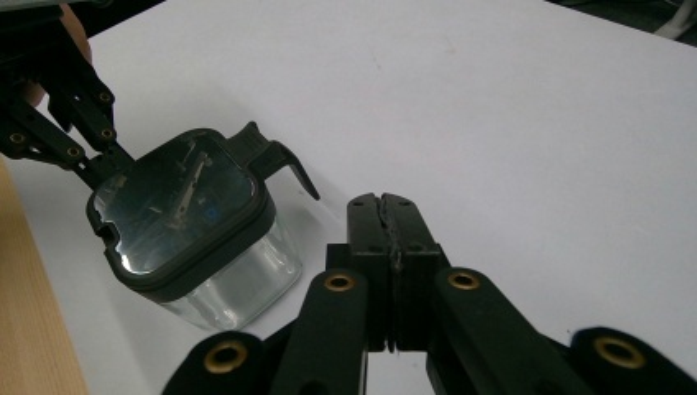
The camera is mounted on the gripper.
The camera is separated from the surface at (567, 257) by 217 mm.
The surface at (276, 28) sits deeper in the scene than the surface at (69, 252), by 137 mm.
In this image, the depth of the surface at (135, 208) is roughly 164 mm.
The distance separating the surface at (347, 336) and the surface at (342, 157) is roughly 232 mm.
